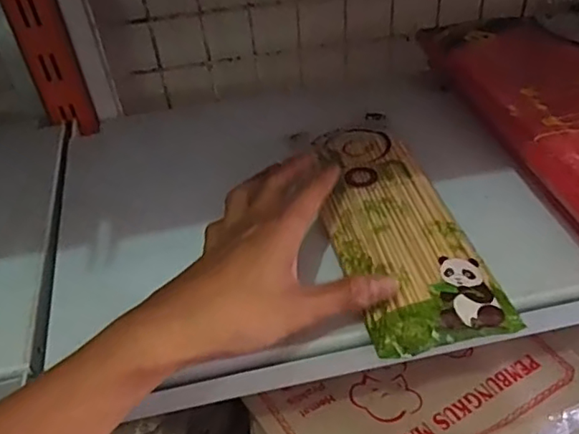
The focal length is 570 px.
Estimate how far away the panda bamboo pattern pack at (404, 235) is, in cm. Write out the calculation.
Edges: (364, 116), (468, 341)
Actual span ≈ 17.8 cm
Span in pixels = √((468 - 364)² + (341 - 116)²) = 248 px
Depth = focal length × actual span / span in pixels = 570 × 17.8 / 248 = 40.9 cm
